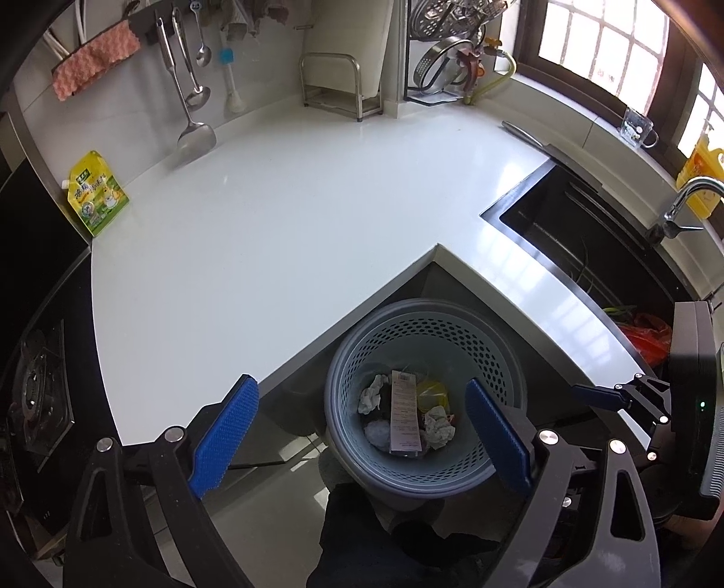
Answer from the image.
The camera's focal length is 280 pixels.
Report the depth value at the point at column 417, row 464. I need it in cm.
40.4 cm
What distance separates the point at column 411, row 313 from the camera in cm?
38.0 cm
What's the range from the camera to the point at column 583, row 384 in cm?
25.1 cm
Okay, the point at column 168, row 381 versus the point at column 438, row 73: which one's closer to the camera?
The point at column 168, row 381
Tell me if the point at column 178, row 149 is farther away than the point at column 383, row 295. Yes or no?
Yes
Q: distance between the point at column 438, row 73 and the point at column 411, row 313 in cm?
50.3 cm
